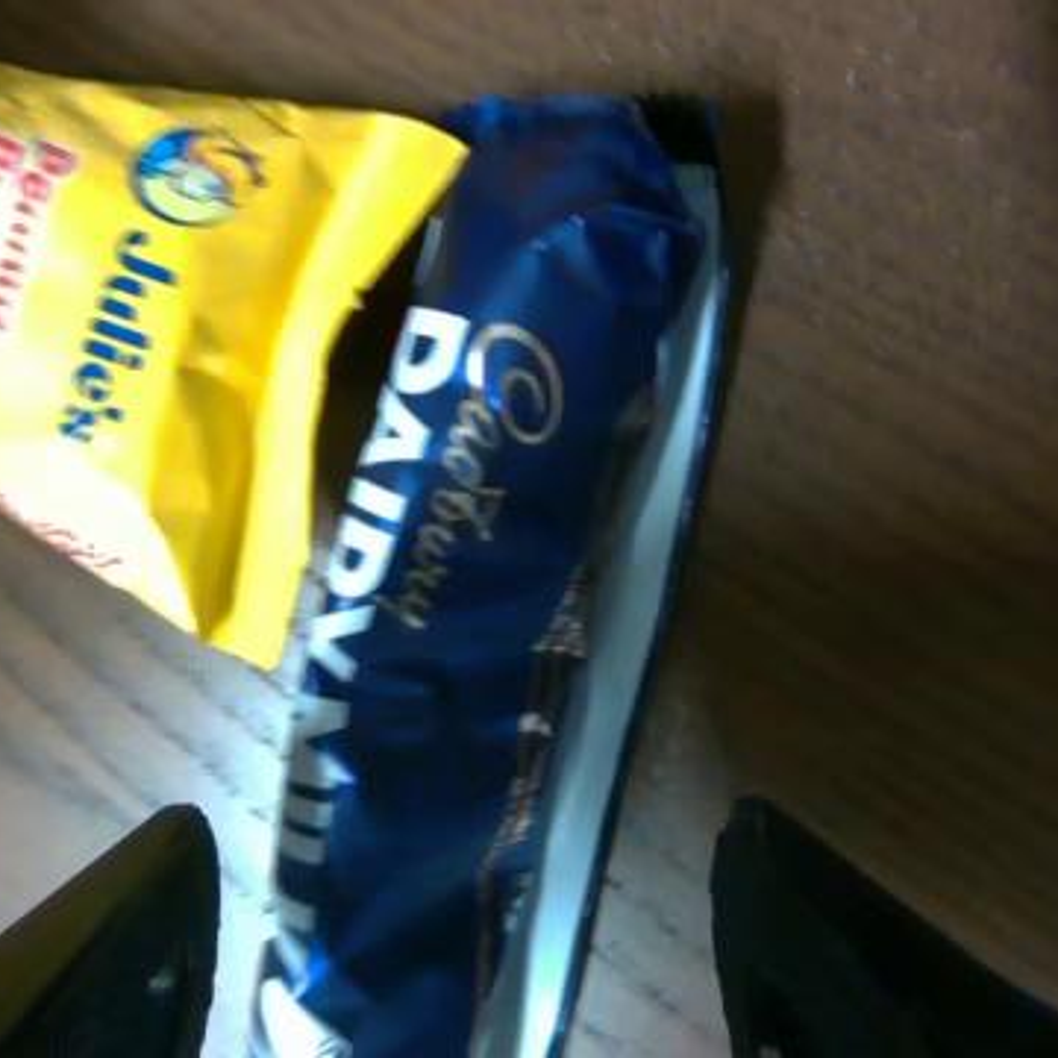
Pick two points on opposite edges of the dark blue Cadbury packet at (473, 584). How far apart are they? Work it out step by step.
Real size ≈ 2.8 cm
Opposite edges: (334, 547), (578, 613)
Apparent size = √((578 - 334)² + (613 - 547)²) = 253 px
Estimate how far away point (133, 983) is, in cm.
7.4
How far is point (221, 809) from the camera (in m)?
0.13
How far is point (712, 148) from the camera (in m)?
0.11
